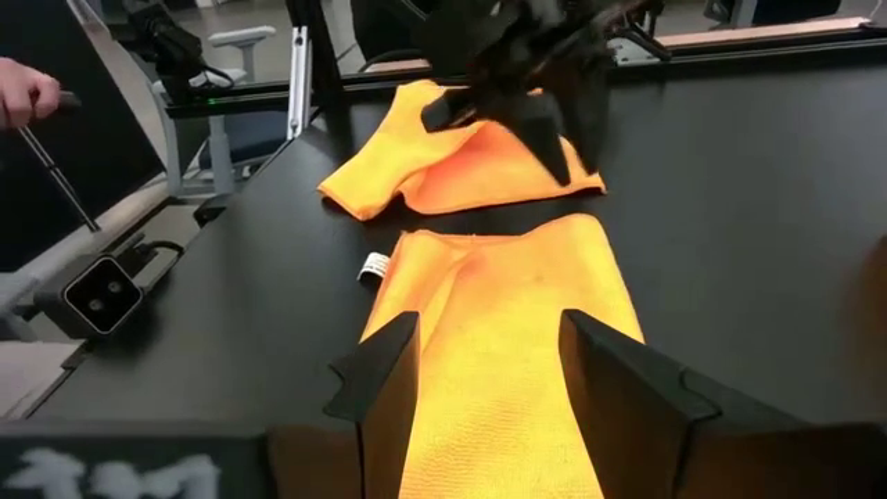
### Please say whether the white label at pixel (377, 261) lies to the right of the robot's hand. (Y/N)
N.

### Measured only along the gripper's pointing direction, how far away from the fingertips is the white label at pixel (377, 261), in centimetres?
About 21.1 centimetres.

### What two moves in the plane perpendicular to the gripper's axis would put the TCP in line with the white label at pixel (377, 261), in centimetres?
The sideways and vertical offset from the gripper's axis to the white label at pixel (377, 261) is 6.0 centimetres left and 6.7 centimetres down.

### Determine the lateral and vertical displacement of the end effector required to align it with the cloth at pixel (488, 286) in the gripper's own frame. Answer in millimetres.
The in-plane displacement from the gripper axis to the cloth at pixel (488, 286) amounts to 18 millimetres right and 71 millimetres down.

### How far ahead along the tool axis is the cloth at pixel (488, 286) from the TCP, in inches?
6.9 inches forward.

